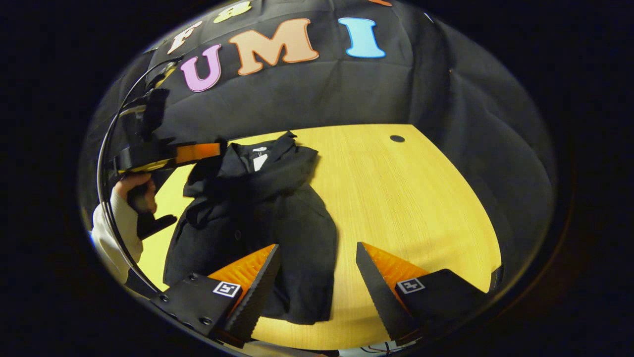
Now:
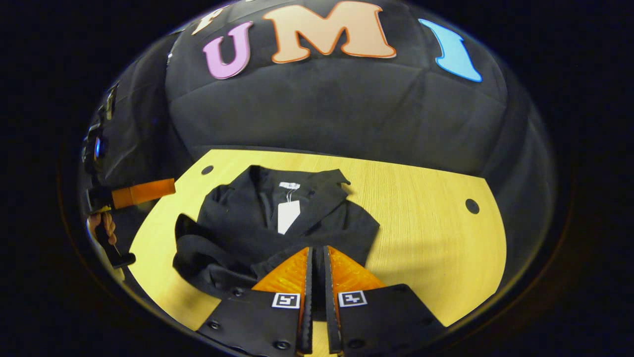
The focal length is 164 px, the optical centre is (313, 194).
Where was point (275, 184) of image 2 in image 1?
[250, 151]
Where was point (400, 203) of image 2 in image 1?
[334, 143]
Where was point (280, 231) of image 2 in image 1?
[256, 170]
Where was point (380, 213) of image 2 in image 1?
[320, 149]
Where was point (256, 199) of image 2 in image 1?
[239, 160]
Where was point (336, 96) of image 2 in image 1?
[283, 91]
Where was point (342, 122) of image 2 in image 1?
[290, 108]
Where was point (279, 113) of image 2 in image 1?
[245, 110]
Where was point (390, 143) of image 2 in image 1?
[328, 117]
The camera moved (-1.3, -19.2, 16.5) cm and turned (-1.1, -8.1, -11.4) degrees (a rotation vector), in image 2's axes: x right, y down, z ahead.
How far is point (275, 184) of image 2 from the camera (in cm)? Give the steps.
In image 1: (250, 151)
Lens distortion: too large to triangulate
Depth: about 39.3 cm
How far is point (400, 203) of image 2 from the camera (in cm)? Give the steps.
In image 1: (334, 143)
Lens distortion: too large to triangulate
Depth: about 31.6 cm
